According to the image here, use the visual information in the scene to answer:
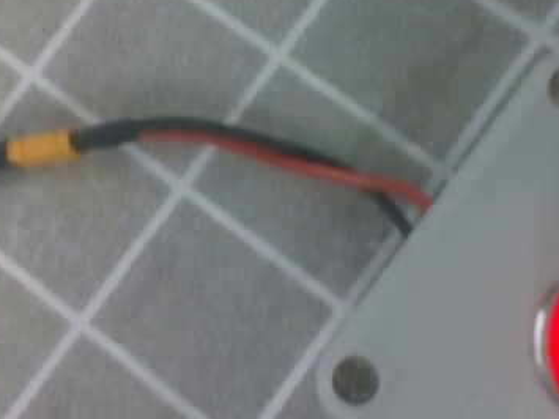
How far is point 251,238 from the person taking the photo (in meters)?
0.233

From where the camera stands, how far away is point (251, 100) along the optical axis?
0.785ft

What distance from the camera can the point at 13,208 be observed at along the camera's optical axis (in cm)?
24.5

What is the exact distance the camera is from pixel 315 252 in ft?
0.755

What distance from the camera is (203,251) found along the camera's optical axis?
235 millimetres

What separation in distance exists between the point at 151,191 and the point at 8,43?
5.7 cm

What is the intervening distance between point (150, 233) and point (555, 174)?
112 mm

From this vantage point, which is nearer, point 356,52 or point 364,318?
point 364,318

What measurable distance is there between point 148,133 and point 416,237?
3.91 inches

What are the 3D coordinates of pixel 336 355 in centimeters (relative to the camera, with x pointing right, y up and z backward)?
(1.0, -2.4, -16.1)

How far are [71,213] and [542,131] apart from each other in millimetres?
127

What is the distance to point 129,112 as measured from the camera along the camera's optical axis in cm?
24.4

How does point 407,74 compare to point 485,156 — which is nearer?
point 485,156

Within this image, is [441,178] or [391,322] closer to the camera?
[391,322]

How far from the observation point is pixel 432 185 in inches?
8.99

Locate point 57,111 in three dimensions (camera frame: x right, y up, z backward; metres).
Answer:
(-0.057, 0.025, -0.247)

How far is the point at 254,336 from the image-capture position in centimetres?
23.0

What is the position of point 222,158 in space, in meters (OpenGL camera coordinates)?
(-0.014, 0.013, -0.238)

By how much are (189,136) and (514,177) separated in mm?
101

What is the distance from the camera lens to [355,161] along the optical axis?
0.762 ft
